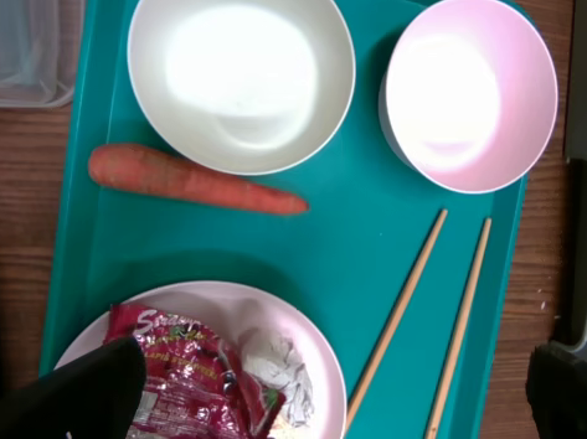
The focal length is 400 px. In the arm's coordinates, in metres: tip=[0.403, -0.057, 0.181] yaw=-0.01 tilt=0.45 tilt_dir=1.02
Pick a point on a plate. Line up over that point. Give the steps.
Plate: at (230, 306)
Spot straight below the gripper: (270, 247)
Gap right in the image ≈ -0.027 m
Gap up in the image ≈ -0.036 m
Image right, in the arm's axes = (cos(yaw), sin(yaw)) = (cos(-0.01), sin(-0.01)) = (1.000, -0.010)
Image up, in the arm's axes = (-sin(yaw), cos(yaw)) = (0.010, 1.000)
Move = gap right × image right + gap up × image up = -0.027 × (1.000, -0.010) + (-0.036) × (0.010, 1.000) = (-0.027, -0.036) m
New position = tip + move = (0.403, -0.057) + (-0.027, -0.036) = (0.376, -0.093) m
Distance to move = √((-0.027)² + (-0.036)²) = 0.045 m
Already lined up (within 0.02 m)? 0.045 ≥ 0.02, so no
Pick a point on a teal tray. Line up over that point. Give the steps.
Teal tray: at (329, 258)
Spot straight below the gripper: (270, 247)
Gap right in the image ≈ 0.040 m
Gap up in the image ≈ -0.010 m
Image right, in the arm's axes = (cos(yaw), sin(yaw)) = (cos(-0.01), sin(-0.01)) = (1.000, -0.010)
Image up, in the arm's axes = (-sin(yaw), cos(yaw)) = (0.010, 1.000)
Move = gap right × image right + gap up × image up = 0.040 × (1.000, -0.010) + (-0.010) × (0.010, 1.000) = (0.040, -0.010) m
New position = tip + move = (0.403, -0.057) + (0.040, -0.010) = (0.443, -0.067) m
Distance to move = √(0.040² + (-0.010)²) = 0.041 m
Already lined up (within 0.02 m)? 0.041 ≥ 0.02, so no
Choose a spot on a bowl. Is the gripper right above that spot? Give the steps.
Bowl: at (241, 56)
Spot straight below the gripper: (270, 247)
Gap right in the image ≈ -0.019 m
Gap up in the image ≈ 0.121 m
Image right, in the arm's axes = (cos(yaw), sin(yaw)) = (cos(-0.01), sin(-0.01)) = (1.000, -0.010)
Image up, in the arm's axes = (-sin(yaw), cos(yaw)) = (0.010, 1.000)
Move = gap right × image right + gap up × image up = -0.019 × (1.000, -0.010) + 0.121 × (0.010, 1.000) = (-0.018, 0.121) m
New position = tip + move = (0.403, -0.057) + (-0.018, 0.121) = (0.385, 0.064) m
Distance to move = √((-0.018)² + 0.121²) = 0.122 m
Lined up (within 0.02 m)? 0.122 ≥ 0.02, so no
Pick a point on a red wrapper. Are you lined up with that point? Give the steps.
Red wrapper: at (207, 402)
Spot straight below the gripper: (270, 247)
Gap right in the image ≈ -0.041 m
Gap up in the image ≈ -0.091 m
Image right, in the arm's axes = (cos(yaw), sin(yaw)) = (cos(-0.01), sin(-0.01)) = (1.000, -0.010)
Image up, in the arm's axes = (-sin(yaw), cos(yaw)) = (0.010, 1.000)
Move = gap right × image right + gap up × image up = -0.041 × (1.000, -0.010) + (-0.091) × (0.010, 1.000) = (-0.042, -0.091) m
New position = tip + move = (0.403, -0.057) + (-0.042, -0.091) = (0.361, -0.148) m
Distance to move = √((-0.042)² + (-0.091)²) = 0.100 m
Lined up (within 0.02 m)? 0.100 ≥ 0.02, so no
